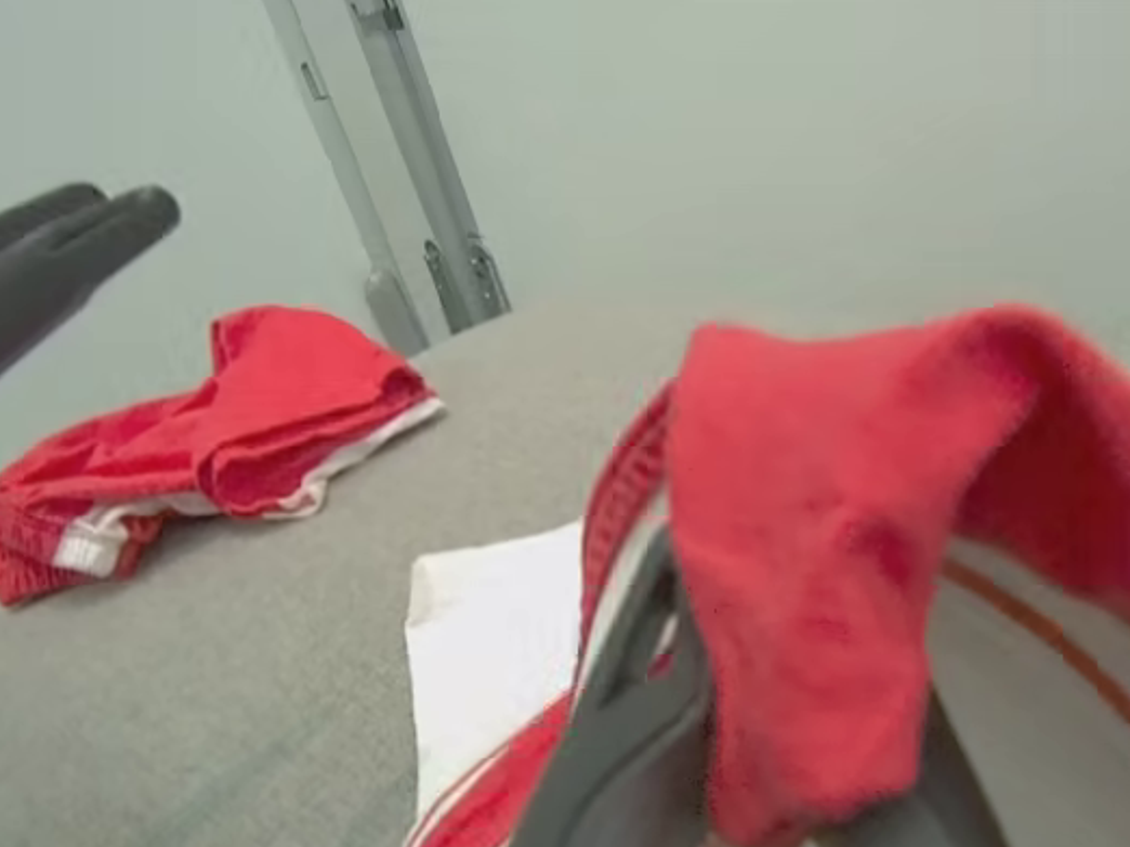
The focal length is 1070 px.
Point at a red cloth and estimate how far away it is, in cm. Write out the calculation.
Pixel: (230, 449)
Endpoints: (1, 599), (370, 341)
Apparent size = √((370 − 1)² + (599 − 341)²) = 450 px
Actual size ≈ 19.1 cm
Distance from the camera = focal length × actual size / apparent size = 1070 × 19.1 / 450 = 45.4 cm
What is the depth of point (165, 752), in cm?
34.3
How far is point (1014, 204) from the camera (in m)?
0.751
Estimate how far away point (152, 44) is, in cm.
94.5
